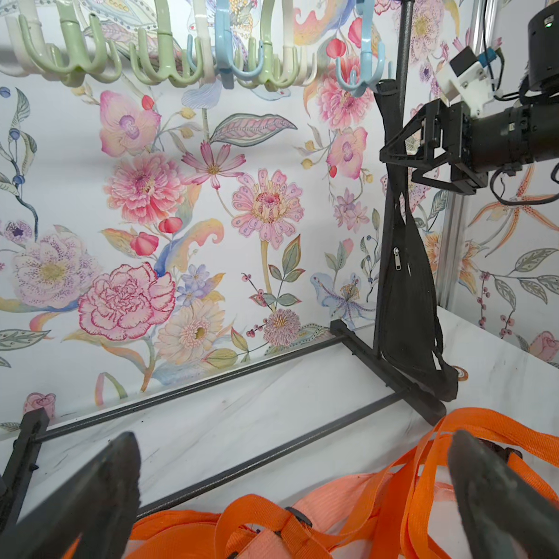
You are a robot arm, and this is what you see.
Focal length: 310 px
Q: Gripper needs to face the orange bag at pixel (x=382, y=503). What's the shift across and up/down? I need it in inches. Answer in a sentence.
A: You'd go 4 inches right and 11 inches down.
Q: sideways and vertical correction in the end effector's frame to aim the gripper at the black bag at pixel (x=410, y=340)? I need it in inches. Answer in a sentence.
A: It's 7 inches right and 9 inches down.
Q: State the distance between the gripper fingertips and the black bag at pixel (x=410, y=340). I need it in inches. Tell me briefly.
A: roughly 18 inches
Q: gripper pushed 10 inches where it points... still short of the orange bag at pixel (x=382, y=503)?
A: No.
